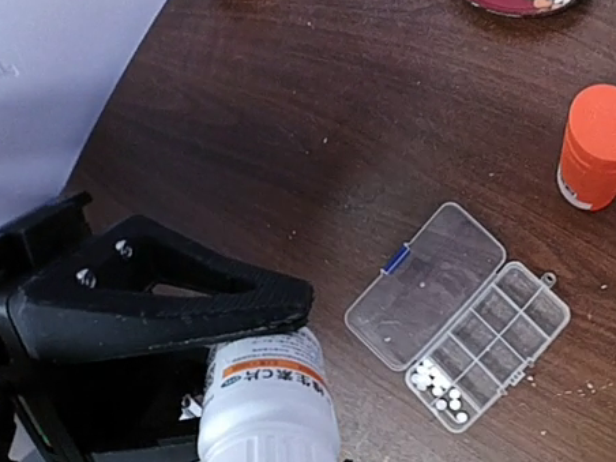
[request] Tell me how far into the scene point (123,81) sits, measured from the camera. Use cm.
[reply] It's 61.0 cm away.
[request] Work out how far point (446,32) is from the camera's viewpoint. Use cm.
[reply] It's about 41.2 cm away.
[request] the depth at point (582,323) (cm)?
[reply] About 30.8 cm from the camera.
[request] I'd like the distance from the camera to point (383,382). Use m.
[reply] I'd estimate 0.363 m.
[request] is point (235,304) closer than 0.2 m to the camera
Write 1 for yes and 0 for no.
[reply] 1
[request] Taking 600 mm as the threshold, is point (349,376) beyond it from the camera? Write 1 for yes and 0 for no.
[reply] 0
